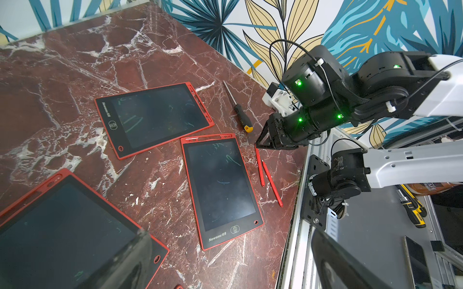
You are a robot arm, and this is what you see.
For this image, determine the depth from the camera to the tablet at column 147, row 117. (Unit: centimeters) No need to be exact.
37 centimeters.
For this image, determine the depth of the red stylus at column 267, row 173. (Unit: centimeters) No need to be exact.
43 centimeters.
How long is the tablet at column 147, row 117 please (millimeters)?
225 millimeters.
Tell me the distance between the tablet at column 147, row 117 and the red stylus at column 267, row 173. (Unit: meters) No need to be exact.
0.32 meters.
